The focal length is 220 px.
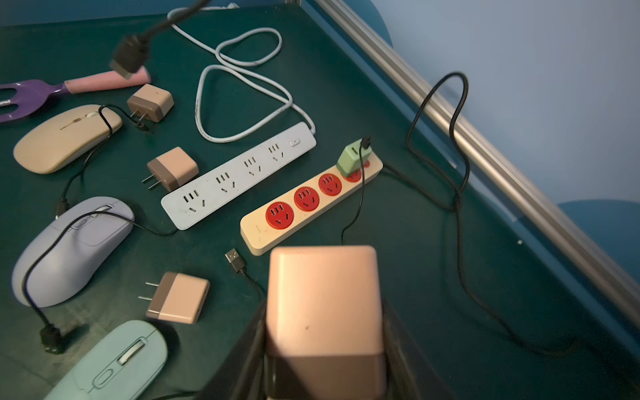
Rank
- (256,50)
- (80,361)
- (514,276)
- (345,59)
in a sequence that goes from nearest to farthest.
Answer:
(80,361), (514,276), (256,50), (345,59)

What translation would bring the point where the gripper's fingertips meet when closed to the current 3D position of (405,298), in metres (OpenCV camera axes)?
(0.122, 0.101, 0.237)

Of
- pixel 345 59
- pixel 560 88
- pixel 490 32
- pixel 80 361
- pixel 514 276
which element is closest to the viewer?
pixel 80 361

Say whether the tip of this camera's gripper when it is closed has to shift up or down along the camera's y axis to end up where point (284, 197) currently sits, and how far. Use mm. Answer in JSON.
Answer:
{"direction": "up", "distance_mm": 40}

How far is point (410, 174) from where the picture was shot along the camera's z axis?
1.511 ft

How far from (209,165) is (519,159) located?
20.98 inches

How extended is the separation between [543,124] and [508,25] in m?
0.16

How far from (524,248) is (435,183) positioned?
19.8cm

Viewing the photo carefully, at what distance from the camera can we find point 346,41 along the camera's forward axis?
0.58 metres

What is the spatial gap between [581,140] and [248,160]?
1.630 ft

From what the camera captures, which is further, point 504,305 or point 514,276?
point 514,276

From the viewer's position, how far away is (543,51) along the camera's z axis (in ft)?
1.08

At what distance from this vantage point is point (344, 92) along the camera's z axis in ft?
1.76

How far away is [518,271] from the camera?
16.33 inches

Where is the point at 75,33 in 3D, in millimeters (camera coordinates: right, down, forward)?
(-452, -266, 412)

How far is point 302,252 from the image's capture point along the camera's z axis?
0.292ft

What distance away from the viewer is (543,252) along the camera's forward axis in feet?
1.34

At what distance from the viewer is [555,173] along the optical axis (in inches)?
14.61

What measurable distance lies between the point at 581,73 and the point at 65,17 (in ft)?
2.84

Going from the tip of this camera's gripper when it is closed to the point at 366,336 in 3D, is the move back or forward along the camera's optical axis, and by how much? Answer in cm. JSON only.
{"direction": "back", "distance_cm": 1.7}

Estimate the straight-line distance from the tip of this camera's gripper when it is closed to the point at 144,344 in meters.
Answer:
0.23

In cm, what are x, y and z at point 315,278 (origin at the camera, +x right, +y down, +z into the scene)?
(-0.2, 3.1, 8.5)

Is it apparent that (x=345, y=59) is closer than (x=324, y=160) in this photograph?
No

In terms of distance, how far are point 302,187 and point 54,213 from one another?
0.977ft

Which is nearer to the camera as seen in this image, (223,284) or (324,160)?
(223,284)

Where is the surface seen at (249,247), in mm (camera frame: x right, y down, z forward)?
(-94, 73, 298)

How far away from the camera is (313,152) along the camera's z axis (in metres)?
0.42
